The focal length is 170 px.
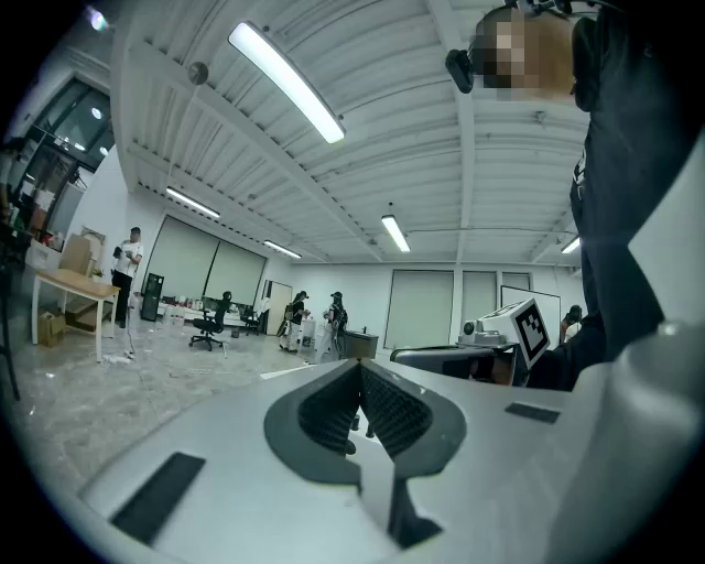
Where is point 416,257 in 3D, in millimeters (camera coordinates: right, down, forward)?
(1532, -553, 3970)

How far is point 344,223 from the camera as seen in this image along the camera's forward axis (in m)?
2.903

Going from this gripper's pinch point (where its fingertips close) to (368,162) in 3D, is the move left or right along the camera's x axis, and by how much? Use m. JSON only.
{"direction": "right", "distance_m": 0.150}

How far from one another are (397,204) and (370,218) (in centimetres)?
64.4

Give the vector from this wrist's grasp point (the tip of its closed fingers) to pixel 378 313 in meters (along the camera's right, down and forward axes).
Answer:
(0.574, 0.808, 4.007)

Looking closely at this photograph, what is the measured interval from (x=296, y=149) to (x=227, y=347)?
11.666 ft

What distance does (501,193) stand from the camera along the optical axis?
1.606 meters

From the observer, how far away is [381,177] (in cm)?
196.3

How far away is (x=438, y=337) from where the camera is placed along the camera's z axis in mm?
3469

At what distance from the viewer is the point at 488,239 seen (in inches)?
104.46

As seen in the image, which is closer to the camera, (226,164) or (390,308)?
(226,164)

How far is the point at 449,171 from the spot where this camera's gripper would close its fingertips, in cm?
227.9

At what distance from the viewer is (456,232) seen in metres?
2.691

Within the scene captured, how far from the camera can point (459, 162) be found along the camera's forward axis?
1436 mm

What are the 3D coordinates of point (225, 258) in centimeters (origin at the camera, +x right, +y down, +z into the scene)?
(-374.0, -60.8, 405.1)

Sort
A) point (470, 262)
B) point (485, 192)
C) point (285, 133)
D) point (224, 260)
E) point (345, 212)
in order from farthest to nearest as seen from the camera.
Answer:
point (224, 260) > point (470, 262) > point (345, 212) > point (485, 192) > point (285, 133)

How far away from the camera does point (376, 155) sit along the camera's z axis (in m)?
1.641

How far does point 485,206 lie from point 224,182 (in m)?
4.271

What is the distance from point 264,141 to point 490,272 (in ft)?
15.715

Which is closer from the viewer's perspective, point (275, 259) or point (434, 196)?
point (434, 196)

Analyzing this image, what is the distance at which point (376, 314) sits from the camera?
413.1 cm

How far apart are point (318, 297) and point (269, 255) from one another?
2043mm

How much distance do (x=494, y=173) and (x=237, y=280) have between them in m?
5.922

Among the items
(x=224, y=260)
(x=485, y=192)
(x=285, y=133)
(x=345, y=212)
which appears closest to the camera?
(x=285, y=133)

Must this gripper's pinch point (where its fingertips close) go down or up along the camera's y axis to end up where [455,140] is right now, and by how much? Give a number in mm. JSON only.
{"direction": "up", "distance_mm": 1430}

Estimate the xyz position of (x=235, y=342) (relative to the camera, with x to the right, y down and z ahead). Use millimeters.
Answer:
(-2655, 1389, 3079)

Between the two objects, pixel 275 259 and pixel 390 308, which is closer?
pixel 390 308
